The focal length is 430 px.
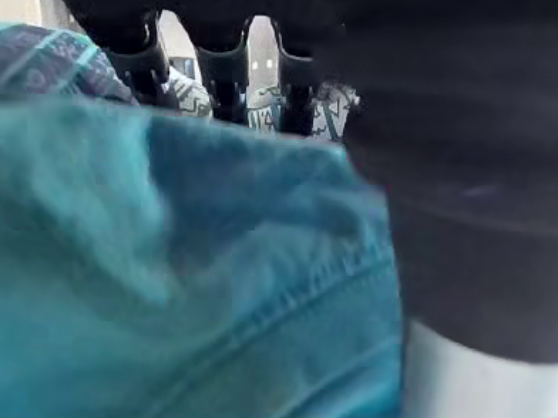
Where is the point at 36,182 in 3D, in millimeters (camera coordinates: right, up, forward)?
(-60, 6, 106)

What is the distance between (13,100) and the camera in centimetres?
11.0

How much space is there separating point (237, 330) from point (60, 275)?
45 millimetres

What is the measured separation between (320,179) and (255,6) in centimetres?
6.2

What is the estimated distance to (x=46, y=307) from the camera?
0.10 meters

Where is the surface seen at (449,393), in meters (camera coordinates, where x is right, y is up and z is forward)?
(0.025, -0.027, 0.063)

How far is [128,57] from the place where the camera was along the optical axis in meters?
0.11

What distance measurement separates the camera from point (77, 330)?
0.10m

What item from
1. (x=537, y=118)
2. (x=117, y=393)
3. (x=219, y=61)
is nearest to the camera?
(x=537, y=118)

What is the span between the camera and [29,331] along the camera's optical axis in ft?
0.32

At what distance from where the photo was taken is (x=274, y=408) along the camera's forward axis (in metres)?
0.10

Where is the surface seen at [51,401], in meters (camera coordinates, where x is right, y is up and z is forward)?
(-0.052, -0.044, 0.097)

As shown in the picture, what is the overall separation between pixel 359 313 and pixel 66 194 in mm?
80

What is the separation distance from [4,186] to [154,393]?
6.2 cm

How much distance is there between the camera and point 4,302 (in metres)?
0.10

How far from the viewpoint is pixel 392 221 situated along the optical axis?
61 mm

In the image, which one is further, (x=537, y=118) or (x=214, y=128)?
(x=214, y=128)

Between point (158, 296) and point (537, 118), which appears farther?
point (158, 296)

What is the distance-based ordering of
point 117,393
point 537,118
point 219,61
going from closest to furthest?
point 537,118, point 117,393, point 219,61

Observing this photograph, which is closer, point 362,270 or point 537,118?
point 537,118

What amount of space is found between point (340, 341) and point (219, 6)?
0.264 ft

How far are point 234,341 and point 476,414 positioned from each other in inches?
2.31

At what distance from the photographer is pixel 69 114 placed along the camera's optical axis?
0.11 m
